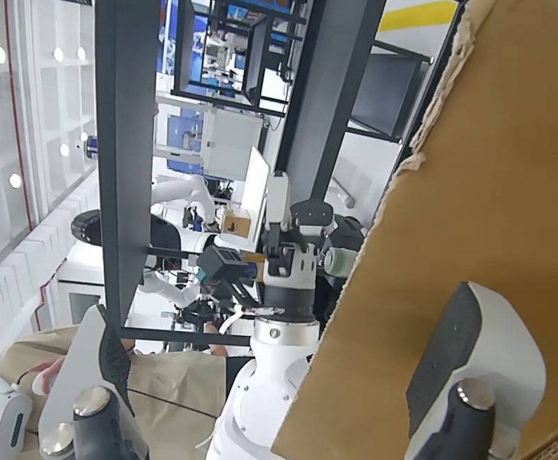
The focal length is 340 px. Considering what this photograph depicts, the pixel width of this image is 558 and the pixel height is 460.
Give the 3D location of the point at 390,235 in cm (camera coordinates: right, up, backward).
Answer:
(3.2, -0.3, -9.7)

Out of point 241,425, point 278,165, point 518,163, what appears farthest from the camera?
point 278,165

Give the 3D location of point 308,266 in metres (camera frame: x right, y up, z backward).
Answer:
(0.031, -0.044, -0.360)

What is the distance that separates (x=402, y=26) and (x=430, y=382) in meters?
2.011

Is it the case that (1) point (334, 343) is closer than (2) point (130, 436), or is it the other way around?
(2) point (130, 436)

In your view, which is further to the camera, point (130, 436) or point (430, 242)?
point (430, 242)

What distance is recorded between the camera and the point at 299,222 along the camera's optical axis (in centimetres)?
42.9

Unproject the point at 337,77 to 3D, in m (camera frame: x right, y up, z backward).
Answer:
(0.091, 0.231, -0.545)

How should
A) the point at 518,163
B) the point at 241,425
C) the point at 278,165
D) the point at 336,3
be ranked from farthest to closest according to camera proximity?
the point at 278,165 → the point at 336,3 → the point at 241,425 → the point at 518,163

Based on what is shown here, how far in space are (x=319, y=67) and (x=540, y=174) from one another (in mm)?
642

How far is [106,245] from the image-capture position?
571 mm

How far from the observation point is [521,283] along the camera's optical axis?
0.099 metres

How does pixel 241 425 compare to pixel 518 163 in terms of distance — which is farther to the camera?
pixel 241 425

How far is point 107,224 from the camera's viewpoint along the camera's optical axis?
55.5 centimetres

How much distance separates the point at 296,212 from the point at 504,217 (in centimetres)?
35.2

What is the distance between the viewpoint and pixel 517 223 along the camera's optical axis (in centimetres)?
9.2

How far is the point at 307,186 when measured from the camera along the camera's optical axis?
612mm

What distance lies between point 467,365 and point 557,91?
6.9 centimetres

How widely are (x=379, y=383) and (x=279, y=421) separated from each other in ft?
0.805

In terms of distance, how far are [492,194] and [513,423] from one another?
57mm

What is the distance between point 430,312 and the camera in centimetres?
10.6

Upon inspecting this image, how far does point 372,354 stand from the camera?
117 mm

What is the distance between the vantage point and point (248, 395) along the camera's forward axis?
1.116 feet
